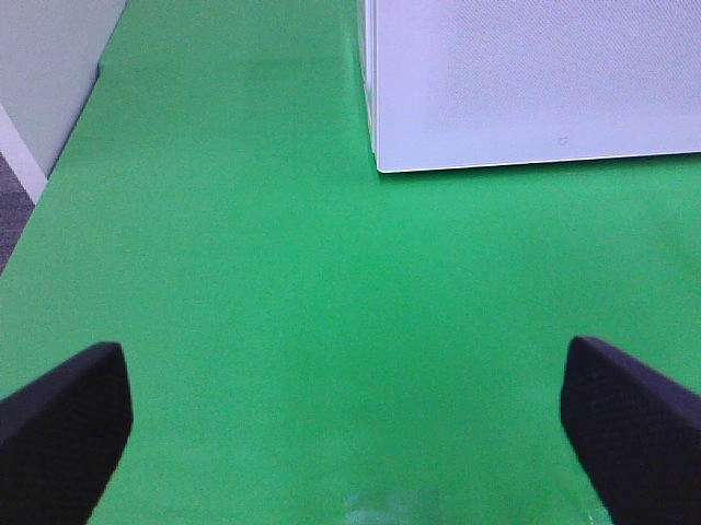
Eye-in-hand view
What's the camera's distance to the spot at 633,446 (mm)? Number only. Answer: 97
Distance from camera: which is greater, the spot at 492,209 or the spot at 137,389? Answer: spot at 492,209
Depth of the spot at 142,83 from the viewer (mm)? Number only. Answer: 735
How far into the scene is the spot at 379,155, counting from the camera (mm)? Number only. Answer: 542
